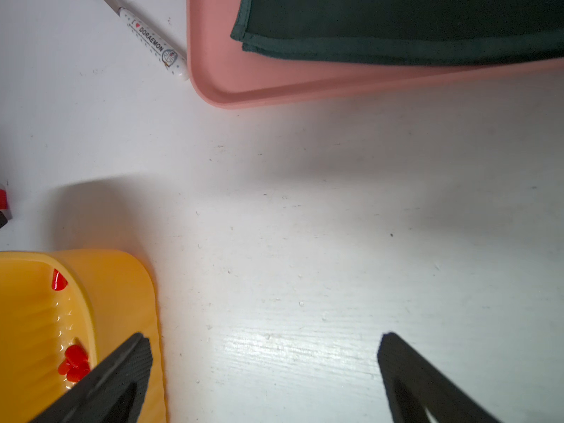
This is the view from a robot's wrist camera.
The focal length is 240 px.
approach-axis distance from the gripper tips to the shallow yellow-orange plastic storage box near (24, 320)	9 centimetres
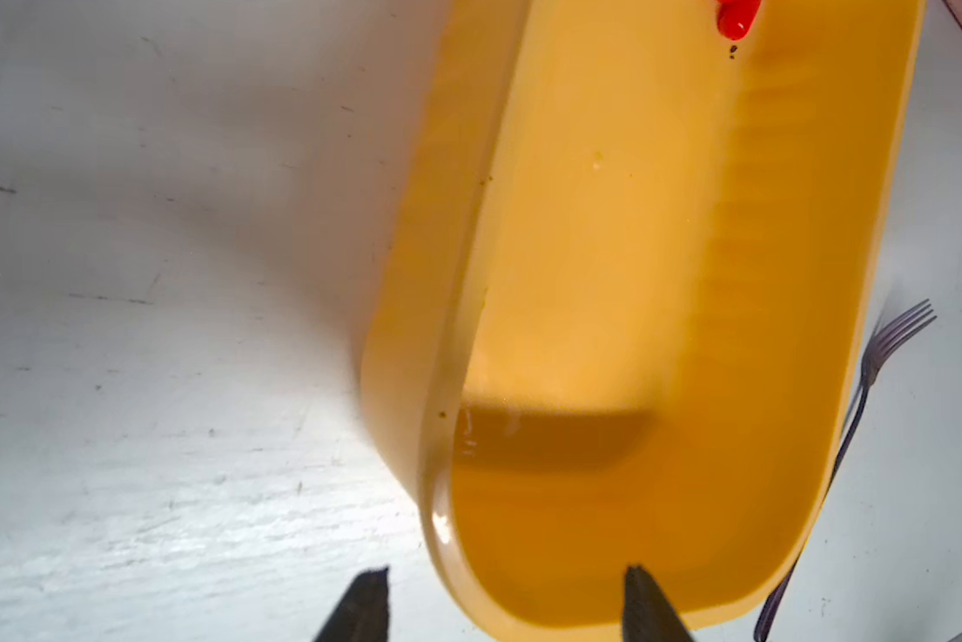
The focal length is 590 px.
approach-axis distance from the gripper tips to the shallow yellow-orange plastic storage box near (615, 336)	12 centimetres
